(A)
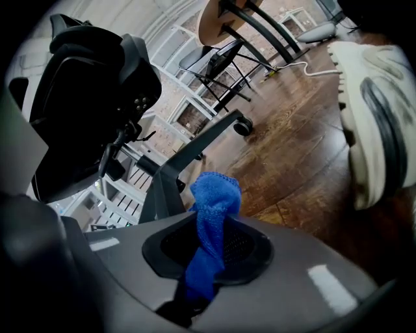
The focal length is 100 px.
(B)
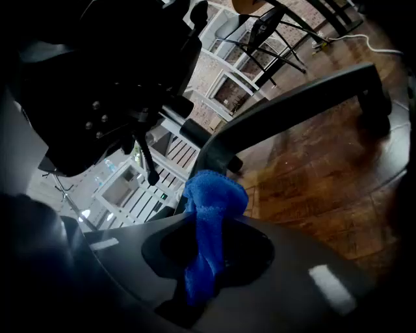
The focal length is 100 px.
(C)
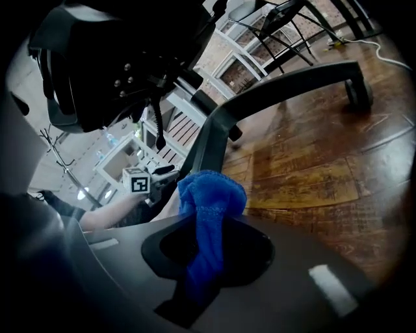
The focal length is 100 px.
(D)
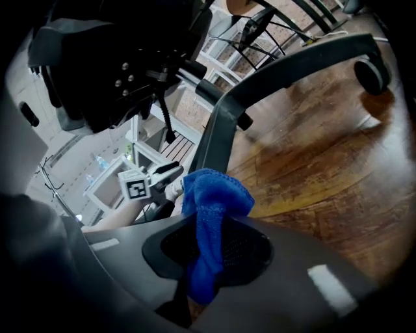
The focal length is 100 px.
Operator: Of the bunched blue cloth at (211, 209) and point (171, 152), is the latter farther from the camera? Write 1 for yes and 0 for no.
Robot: 1
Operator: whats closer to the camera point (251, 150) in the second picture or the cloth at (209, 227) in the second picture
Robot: The cloth at (209, 227) in the second picture.
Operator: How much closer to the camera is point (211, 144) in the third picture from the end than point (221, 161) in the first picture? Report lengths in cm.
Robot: 18.0 cm.
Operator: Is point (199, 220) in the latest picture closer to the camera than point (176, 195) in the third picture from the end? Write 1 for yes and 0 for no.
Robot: 1
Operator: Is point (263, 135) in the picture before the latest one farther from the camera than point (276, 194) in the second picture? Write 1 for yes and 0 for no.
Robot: 1
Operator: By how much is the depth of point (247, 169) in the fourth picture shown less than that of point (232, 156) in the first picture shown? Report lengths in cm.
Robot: 7.6 cm.
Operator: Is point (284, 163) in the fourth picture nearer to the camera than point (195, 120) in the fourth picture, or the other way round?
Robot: Point (284, 163) in the fourth picture.
